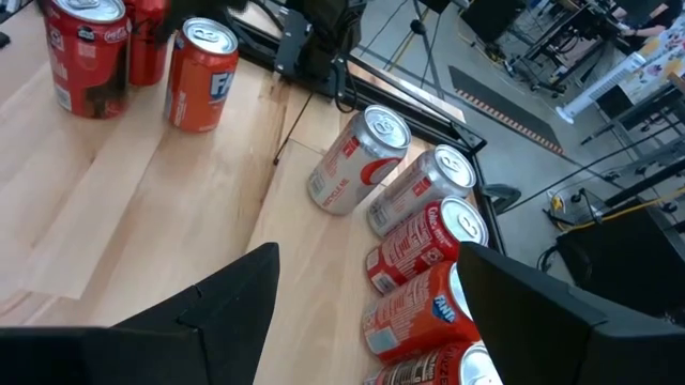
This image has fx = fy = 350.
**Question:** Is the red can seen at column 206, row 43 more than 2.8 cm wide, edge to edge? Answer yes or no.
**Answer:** Yes.

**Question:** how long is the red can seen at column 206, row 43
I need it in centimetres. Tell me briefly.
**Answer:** Measured end to end, the red can seen at column 206, row 43 is approximately 12.5 cm.

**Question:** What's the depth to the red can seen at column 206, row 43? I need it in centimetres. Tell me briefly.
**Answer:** The red can seen at column 206, row 43 lies at roughly 34.6 cm from the camera.

